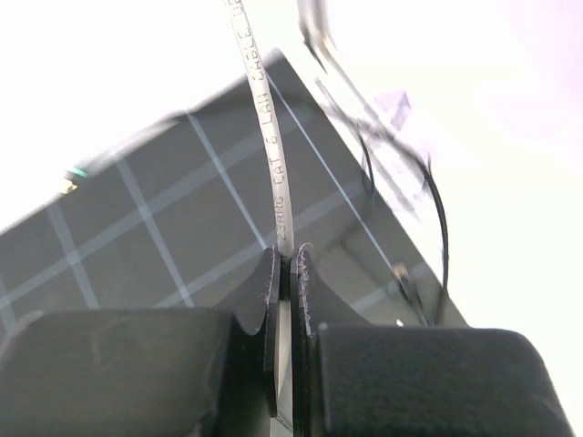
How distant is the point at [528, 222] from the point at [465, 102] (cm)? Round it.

Approx. 15 centimeters.

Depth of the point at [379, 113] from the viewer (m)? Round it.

Approx. 0.42 meters.

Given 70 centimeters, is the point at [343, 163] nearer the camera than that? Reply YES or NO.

YES.

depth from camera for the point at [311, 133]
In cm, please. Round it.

Approx. 43 centimeters.

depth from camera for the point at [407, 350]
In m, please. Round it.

Approx. 0.03 meters.

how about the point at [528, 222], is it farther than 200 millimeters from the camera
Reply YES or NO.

YES.

